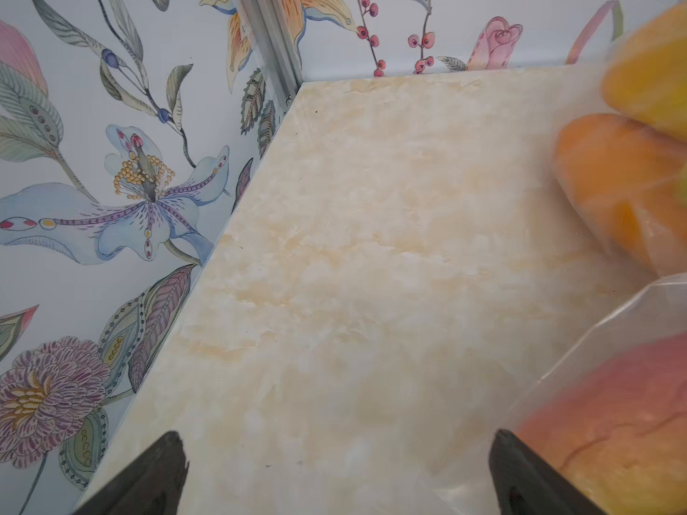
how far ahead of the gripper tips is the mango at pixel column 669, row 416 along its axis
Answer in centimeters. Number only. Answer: 2.2
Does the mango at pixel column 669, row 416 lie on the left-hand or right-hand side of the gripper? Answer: right
